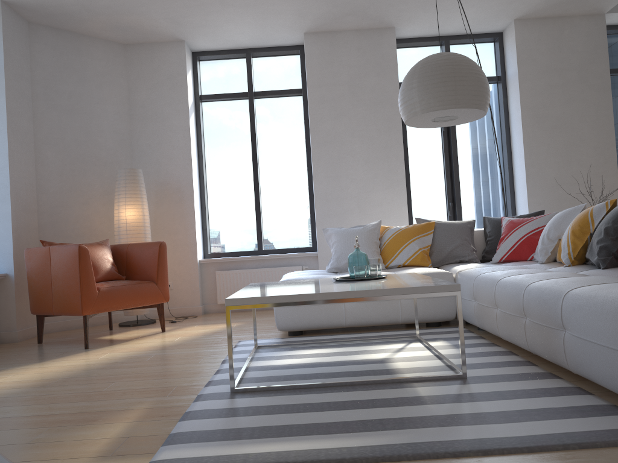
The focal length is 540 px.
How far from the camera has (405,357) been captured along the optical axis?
297 centimetres

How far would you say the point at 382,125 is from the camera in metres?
5.81

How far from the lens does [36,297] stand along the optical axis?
431 cm

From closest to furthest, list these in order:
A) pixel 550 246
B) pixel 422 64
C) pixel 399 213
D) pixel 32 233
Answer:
pixel 422 64 → pixel 550 246 → pixel 32 233 → pixel 399 213

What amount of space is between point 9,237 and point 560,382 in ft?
14.4

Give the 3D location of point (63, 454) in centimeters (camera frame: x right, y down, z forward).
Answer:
(-85, 77, 184)

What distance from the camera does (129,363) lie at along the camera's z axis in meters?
3.36

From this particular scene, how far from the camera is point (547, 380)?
2331 millimetres

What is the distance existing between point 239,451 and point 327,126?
450 centimetres

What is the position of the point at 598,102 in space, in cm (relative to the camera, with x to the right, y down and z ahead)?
(315, -141, 582)

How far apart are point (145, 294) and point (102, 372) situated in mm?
1367

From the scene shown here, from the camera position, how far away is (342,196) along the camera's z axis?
5793 millimetres

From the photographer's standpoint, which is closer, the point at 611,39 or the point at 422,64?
the point at 422,64

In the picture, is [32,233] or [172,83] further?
[172,83]

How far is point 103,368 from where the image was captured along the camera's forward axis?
3261 mm

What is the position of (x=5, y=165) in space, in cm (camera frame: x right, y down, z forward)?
(-264, -57, 466)

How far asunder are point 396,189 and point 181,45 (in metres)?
2.82

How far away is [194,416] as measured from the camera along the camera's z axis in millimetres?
2141

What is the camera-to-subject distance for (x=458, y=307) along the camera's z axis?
8.09 ft

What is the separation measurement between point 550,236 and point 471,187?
2568 mm

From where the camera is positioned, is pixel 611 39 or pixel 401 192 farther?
pixel 611 39

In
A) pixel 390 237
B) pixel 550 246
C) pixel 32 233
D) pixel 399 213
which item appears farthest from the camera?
pixel 399 213

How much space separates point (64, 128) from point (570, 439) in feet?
17.0
